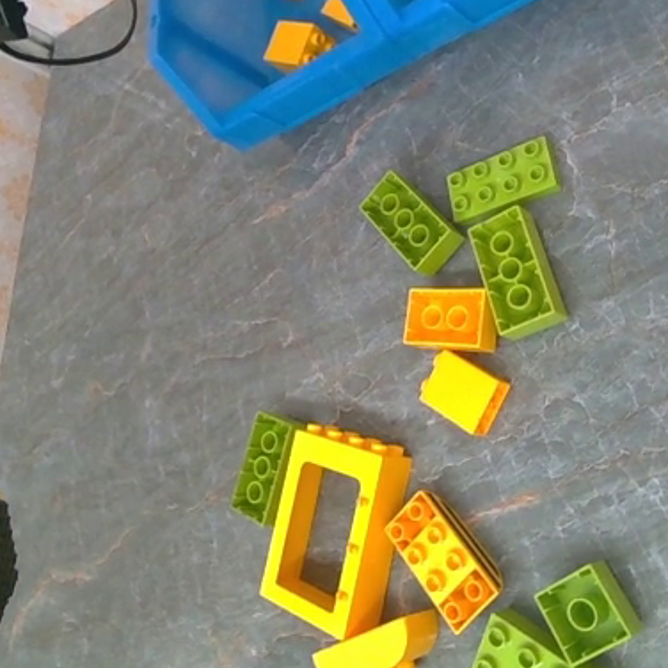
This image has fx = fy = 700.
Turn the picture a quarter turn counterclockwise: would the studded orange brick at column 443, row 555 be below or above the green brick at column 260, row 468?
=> above
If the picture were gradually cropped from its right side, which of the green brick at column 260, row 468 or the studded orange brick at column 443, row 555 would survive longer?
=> the green brick
